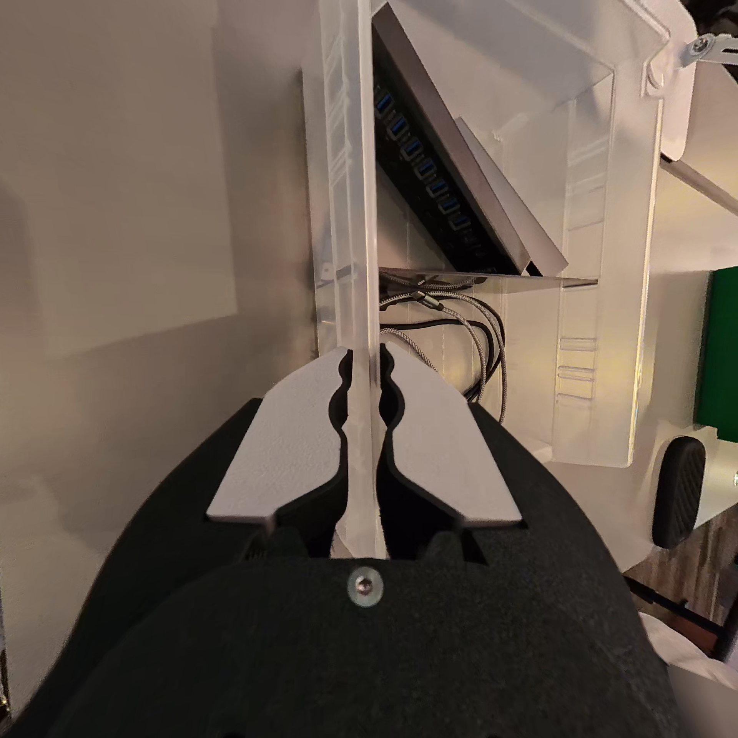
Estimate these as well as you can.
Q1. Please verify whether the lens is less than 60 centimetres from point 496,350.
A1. Yes

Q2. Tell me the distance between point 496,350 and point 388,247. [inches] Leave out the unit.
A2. 5.6

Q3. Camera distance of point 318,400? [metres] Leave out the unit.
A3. 0.094

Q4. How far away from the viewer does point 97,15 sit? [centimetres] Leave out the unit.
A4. 14.5

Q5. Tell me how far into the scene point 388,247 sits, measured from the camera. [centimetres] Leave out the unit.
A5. 22.6

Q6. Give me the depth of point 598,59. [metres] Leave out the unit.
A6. 0.197

